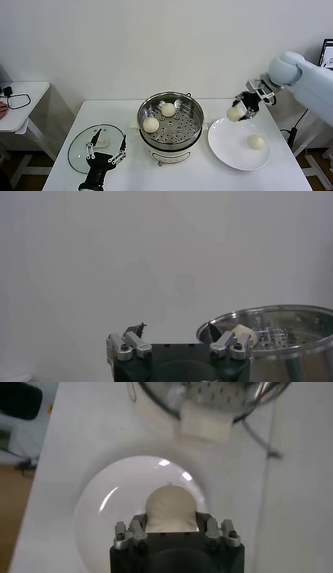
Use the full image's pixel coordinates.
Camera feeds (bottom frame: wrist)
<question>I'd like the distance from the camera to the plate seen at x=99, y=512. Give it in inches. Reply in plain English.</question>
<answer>The camera is separated from the plate seen at x=99, y=512 by 15.4 in.</answer>
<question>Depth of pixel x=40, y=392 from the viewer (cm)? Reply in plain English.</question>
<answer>The z-distance from the camera to pixel x=40, y=392 is 83.7 cm.</answer>
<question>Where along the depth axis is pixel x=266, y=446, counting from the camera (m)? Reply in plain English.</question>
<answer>The estimated depth of pixel x=266, y=446 from the camera is 0.517 m.</answer>
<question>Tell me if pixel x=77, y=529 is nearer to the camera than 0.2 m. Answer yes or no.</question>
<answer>No</answer>
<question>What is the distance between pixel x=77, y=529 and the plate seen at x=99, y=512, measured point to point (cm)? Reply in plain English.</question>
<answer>The segment joining pixel x=77, y=529 and the plate seen at x=99, y=512 has a length of 5.7 cm.</answer>
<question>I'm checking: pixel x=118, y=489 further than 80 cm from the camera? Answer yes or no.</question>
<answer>No</answer>
